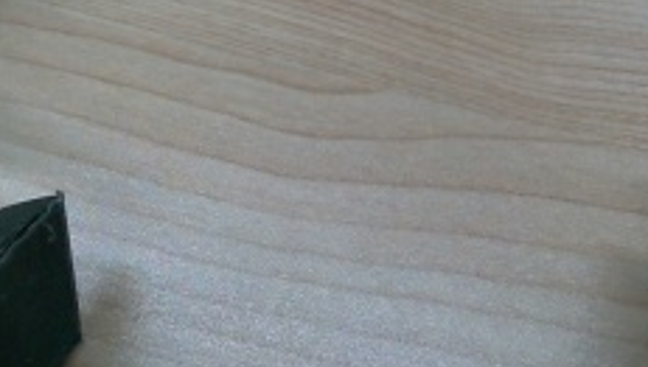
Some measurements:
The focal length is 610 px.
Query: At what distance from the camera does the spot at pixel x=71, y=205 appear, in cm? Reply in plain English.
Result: The z-distance from the camera to the spot at pixel x=71, y=205 is 10.6 cm.
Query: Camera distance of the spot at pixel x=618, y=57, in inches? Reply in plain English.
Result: The spot at pixel x=618, y=57 appears at a camera distance of 4.8 in.
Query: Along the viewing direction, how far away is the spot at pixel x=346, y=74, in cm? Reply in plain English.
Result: The distance between the lens and the spot at pixel x=346, y=74 is 11.9 cm.
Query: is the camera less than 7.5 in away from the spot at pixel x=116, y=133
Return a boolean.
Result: True
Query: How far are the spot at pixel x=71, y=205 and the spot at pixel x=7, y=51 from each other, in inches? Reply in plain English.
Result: Taking depth into account, the spot at pixel x=71, y=205 and the spot at pixel x=7, y=51 are 1.5 in apart.
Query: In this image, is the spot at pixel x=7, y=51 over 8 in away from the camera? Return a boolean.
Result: False
